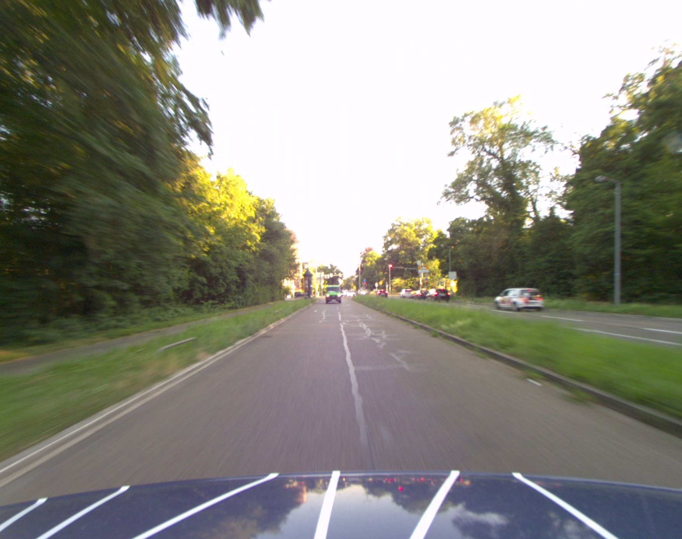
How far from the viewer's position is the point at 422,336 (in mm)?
12082

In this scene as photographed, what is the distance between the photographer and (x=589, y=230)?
21689mm

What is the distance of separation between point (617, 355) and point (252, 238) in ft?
93.2

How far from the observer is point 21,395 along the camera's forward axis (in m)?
5.41

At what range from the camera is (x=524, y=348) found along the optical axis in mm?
7490

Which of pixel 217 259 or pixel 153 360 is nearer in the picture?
pixel 153 360

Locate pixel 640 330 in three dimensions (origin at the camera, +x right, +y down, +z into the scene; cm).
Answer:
(1054, 216, 1237)

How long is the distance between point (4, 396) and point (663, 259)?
88.3 ft

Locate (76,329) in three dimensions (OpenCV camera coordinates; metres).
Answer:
(-9.63, 2.23, 12.54)

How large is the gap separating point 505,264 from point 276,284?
28682 millimetres

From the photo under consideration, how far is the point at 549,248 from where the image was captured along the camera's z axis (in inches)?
1258

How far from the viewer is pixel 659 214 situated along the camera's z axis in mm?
19106

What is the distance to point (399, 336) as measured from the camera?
12236mm

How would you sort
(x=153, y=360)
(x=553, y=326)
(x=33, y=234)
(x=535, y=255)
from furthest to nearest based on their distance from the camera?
(x=535, y=255), (x=33, y=234), (x=553, y=326), (x=153, y=360)

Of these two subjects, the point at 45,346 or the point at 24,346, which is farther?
the point at 45,346

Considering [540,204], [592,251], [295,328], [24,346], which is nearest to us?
[24,346]

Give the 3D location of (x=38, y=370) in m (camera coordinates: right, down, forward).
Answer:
(-6.85, 2.29, 7.70)

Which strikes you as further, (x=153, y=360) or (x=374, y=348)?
(x=374, y=348)

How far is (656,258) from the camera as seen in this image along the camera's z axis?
789 inches

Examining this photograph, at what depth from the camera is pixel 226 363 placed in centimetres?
828

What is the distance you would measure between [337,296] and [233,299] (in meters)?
16.7

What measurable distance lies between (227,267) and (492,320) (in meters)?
20.2

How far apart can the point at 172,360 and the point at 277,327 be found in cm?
890
